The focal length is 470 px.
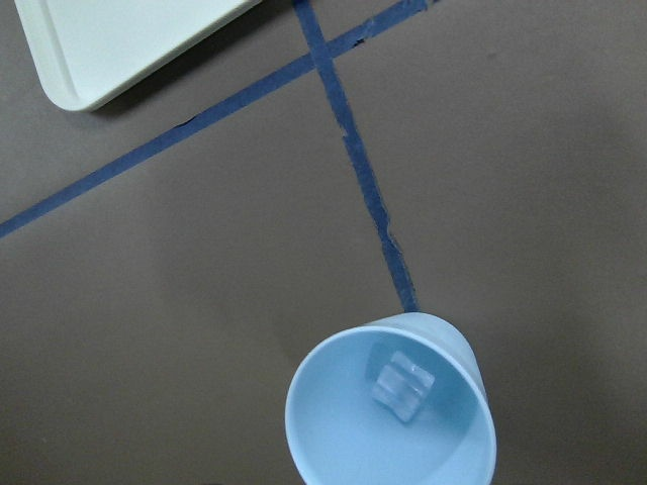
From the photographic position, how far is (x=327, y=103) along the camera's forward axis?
25.6cm

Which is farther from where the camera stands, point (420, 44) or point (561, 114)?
point (420, 44)

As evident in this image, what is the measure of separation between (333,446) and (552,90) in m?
0.19

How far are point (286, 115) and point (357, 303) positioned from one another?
11.3cm

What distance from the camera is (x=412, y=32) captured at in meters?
0.24

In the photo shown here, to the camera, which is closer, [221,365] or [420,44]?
[420,44]

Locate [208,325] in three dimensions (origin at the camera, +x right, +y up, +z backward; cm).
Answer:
(-7.2, -5.3, -28.9)

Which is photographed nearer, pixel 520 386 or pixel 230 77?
pixel 520 386

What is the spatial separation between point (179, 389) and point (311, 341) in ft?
0.33

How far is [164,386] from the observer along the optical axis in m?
0.30

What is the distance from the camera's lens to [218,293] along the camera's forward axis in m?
0.29

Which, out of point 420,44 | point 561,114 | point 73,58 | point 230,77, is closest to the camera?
point 561,114

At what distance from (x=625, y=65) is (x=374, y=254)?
14.4 cm

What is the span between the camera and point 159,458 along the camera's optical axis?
12.09 inches

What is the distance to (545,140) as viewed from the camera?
0.22 m

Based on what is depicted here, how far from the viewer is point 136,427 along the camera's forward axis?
0.31 metres

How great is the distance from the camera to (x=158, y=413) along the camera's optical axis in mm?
306

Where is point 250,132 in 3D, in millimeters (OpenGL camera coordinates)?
(-44, 63, -274)

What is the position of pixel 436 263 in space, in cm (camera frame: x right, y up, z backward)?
(5.7, -1.1, -24.0)

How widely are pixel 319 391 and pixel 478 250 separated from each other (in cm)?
10.5

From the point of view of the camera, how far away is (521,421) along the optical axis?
0.23 m

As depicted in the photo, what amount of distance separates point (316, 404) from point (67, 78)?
0.907 ft

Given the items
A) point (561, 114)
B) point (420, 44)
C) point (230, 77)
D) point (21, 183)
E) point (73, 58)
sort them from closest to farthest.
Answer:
point (561, 114), point (420, 44), point (230, 77), point (73, 58), point (21, 183)
